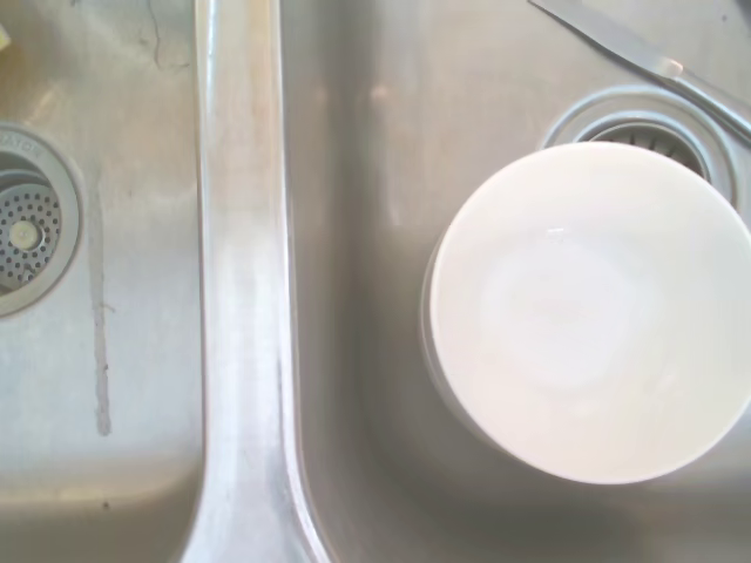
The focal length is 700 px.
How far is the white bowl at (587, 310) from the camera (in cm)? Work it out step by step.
Physical size ≈ 15.2 cm
Opposite edges: (589, 142), (589, 482)
Size in pixels = 482 - 142 = 340 px
Distance from the camera = focal length × physical size / size in pixels = 700 × 15.2 / 340 = 31.3 cm
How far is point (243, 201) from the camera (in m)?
0.228
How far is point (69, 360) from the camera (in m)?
0.442
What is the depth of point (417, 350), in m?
0.441
